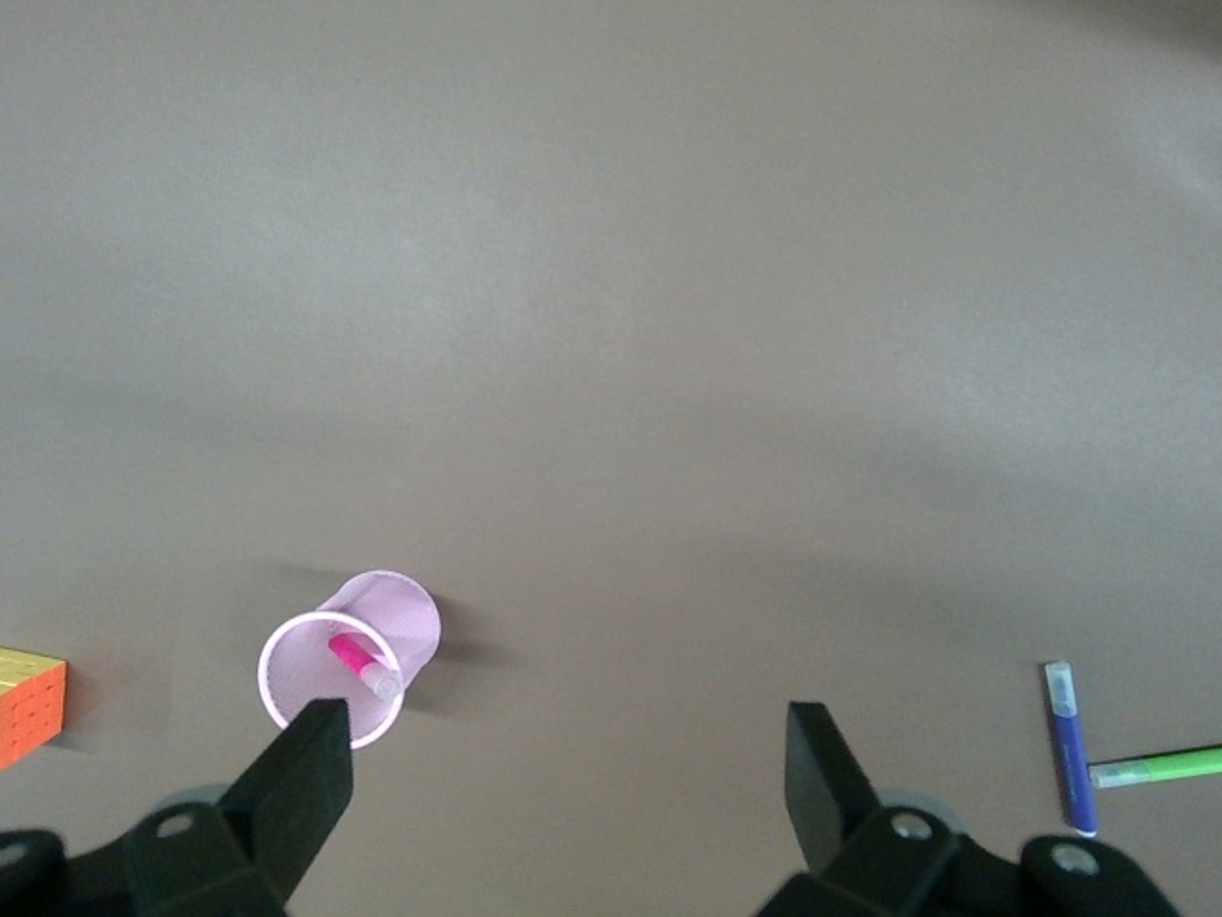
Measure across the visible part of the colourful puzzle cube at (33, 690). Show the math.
True size ≈ 6.9 cm
Opposite edges: (33, 654), (33, 749)
Size in the image = 749 - 654 = 95 px
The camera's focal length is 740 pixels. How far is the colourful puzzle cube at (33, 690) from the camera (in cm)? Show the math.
Distance = focal length · true size / size in the image = 740 · 6.9 / 95 = 53.7 cm
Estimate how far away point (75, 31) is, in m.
0.485
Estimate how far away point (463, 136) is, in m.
0.484
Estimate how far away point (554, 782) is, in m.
0.554
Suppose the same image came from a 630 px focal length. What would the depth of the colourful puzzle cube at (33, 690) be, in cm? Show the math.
Distance = focal length · true size / size in the image = 630 · 6.9 / 95 = 45.8 cm
